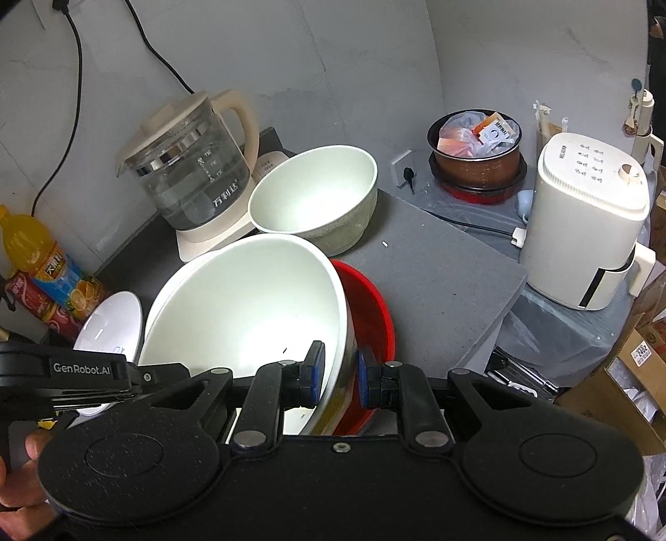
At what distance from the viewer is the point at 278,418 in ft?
0.22

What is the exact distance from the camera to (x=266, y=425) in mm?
61

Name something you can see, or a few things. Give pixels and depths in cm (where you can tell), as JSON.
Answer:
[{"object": "smaller green bowl", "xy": [316, 196], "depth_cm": 38.9}, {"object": "large pale green bowl", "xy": [250, 316], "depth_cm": 20.0}, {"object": "glass kettle", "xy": [196, 167]}, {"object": "white appliance", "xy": [591, 225], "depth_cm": 31.6}, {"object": "red bowl", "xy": [371, 308]}]

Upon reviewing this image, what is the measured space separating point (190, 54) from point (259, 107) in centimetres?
17.6

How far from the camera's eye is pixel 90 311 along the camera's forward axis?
0.39 meters

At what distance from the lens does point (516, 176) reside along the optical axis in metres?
0.60

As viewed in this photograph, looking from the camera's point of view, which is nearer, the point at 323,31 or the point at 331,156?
the point at 331,156

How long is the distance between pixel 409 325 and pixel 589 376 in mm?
509

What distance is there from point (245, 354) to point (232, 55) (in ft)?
1.67

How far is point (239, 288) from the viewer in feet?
0.64

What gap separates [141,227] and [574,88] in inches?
37.39

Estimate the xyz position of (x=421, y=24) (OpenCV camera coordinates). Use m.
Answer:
(0.210, -0.667, 0.603)

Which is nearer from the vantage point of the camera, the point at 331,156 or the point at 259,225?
the point at 259,225

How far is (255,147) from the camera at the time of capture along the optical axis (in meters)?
0.46

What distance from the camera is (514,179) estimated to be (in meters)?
0.60

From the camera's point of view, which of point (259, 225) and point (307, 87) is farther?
point (307, 87)

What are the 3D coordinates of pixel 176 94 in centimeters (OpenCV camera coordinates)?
(-27.6, -30.3, 39.9)

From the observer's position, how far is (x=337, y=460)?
2.03 inches
